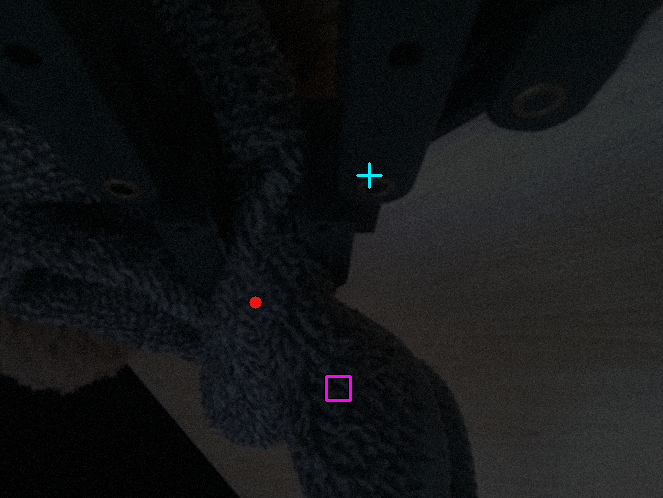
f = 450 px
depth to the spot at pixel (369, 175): 74 mm
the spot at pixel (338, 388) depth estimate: 87 mm
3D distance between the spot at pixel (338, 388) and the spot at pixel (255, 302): 25 mm
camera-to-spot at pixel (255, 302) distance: 94 mm
